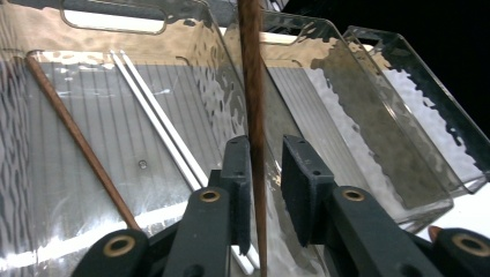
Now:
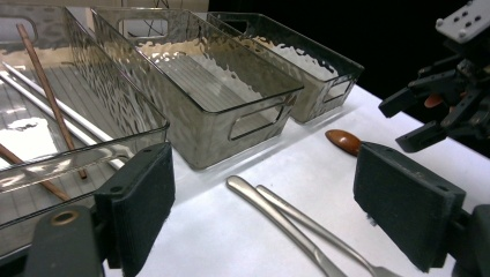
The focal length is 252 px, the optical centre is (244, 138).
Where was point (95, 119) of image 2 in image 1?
[207, 163]
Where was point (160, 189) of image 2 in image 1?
on the gripper
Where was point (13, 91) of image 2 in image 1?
[127, 99]
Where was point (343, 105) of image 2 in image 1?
hidden
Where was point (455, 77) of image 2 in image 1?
out of view
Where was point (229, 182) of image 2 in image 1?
out of view
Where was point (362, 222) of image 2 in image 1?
out of view
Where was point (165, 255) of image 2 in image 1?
out of view
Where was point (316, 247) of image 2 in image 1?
out of view
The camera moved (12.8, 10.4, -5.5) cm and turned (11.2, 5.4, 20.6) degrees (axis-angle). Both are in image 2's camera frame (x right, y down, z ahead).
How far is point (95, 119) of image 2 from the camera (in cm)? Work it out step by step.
Match in image 1: (207, 163)
Lens distortion: small
Corrected for the turn = (207, 163) rotated by (-11.2, -5.4, -20.6) degrees = (202, 231)
Shift in y = 231 - 119 = 112 px
Pixels from centre = 231 - 138 = 93 px
Depth = (focal length * move down - pixels from centre * move ahead) / shift = (252 * 10.4 - 93 * (-5.5)) / 112 = (2620.8 - (-511.5)) / 112 = 3132.3 / 112 = 28.0 cm
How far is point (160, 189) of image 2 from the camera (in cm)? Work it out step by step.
Match in image 1: it moves with the camera, so can't triangulate
Estimated depth ~ 8.5 cm
